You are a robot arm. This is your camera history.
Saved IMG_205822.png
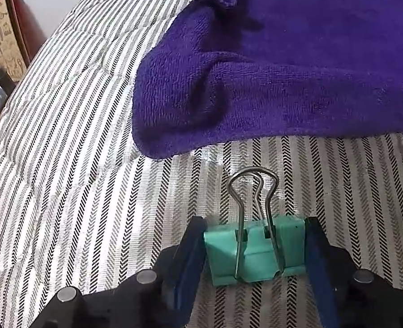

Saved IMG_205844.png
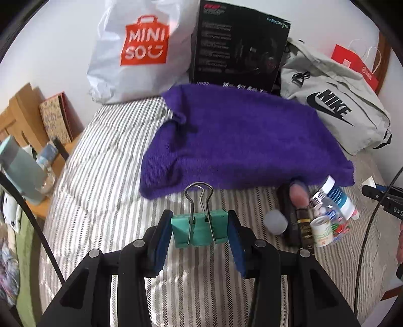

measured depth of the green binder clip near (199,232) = 0.106m
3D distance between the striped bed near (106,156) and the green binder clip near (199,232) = 0.189m
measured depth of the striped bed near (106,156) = 0.207m
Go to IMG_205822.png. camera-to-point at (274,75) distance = 0.121m
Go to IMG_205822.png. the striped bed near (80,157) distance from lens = 0.161m
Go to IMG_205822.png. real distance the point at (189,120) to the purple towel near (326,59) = 0.107m
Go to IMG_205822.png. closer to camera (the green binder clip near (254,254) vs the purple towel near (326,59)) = the green binder clip
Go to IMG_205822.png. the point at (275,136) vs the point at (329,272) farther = the point at (275,136)
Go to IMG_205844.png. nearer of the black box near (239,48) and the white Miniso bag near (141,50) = the white Miniso bag
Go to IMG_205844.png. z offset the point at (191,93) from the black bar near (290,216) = 0.117m
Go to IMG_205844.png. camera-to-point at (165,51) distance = 0.204m
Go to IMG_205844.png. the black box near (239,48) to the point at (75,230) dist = 0.439m
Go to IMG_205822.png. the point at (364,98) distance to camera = 0.117m
